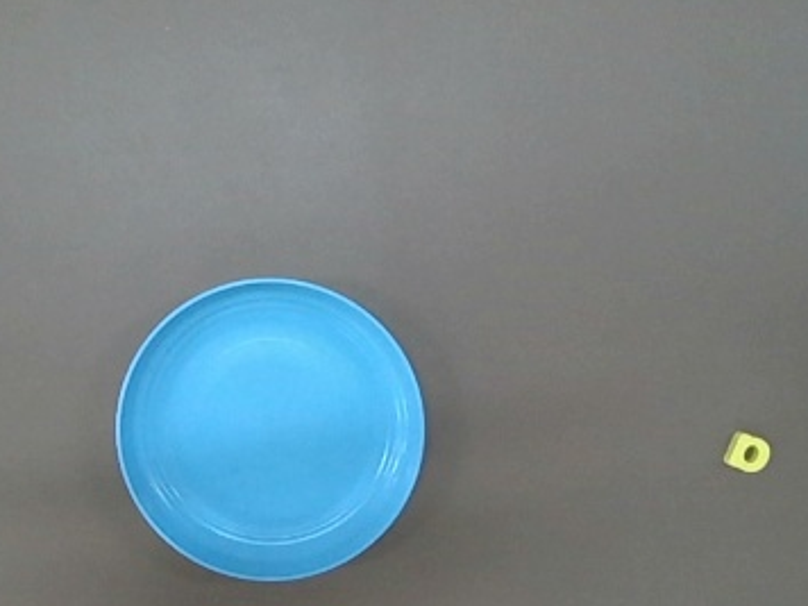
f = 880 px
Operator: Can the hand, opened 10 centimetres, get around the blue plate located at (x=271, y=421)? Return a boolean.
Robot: false
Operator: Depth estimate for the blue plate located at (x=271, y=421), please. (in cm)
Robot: 58.3 centimetres
